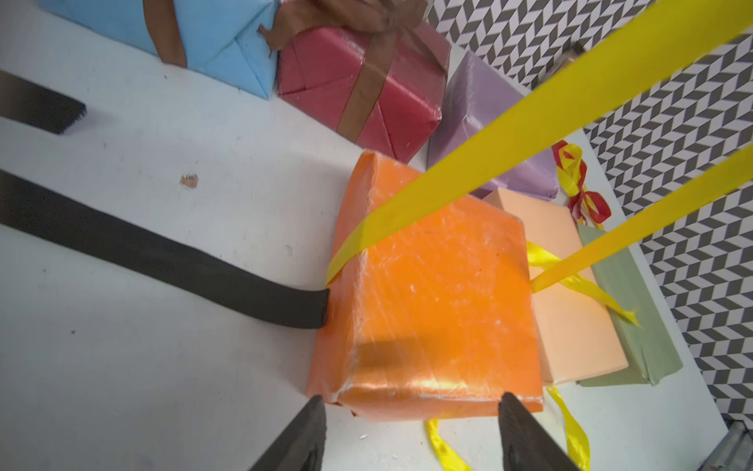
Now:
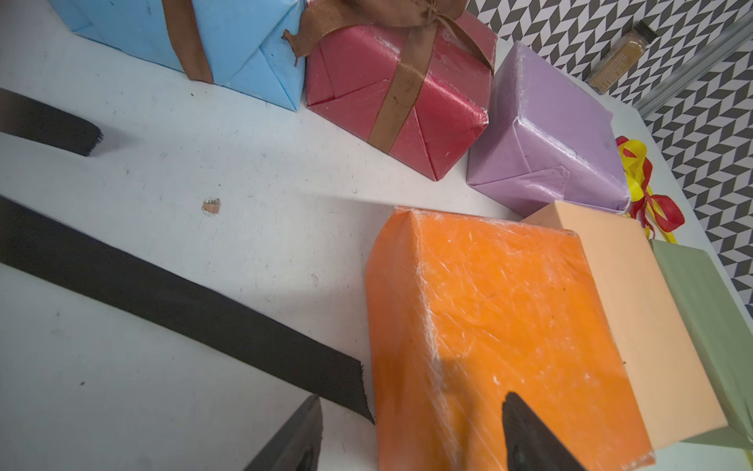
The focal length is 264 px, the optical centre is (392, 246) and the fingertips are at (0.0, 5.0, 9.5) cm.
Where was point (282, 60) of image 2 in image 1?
[256, 52]
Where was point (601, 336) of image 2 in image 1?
[521, 299]
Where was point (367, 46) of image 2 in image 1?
[335, 45]
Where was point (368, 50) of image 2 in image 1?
[336, 49]
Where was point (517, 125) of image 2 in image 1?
[466, 122]
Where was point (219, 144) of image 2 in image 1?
[194, 125]
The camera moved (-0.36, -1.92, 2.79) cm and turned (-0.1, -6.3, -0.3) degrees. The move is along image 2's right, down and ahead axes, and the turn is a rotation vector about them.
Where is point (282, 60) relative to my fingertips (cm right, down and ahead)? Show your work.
In image 1: (256, 52)
Lens distortion: small, but non-square pixels can throw off triangulation
Depth ≈ 18.5 cm
Right of the camera ≈ -7.7 cm
Down from the camera ≈ -12.2 cm
From the fingertips = (right, down, depth) - fingertips = (-7.7, -12.2, 18.5) - (0.0, 5.0, 9.5) = (-7.7, -17.2, 9.0) cm
Between the fingers? no
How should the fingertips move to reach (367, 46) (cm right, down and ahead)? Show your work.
In image 1: (335, 45)
Lens distortion: small
With the camera's turn undone = (335, 45) rotated by (0.1, 6.3, 0.3) degrees = (366, 48)
Disparity in y = 48 - 46 = 2 px, too small to triangulate
Depth ≈ 17.5 cm
Right of the camera ≈ -1.7 cm
Down from the camera ≈ -12.5 cm
From the fingertips = (right, down, depth) - fingertips = (-1.7, -12.5, 17.5) - (0.0, 5.0, 9.5) = (-1.7, -17.5, 8.0) cm
Between the fingers? no
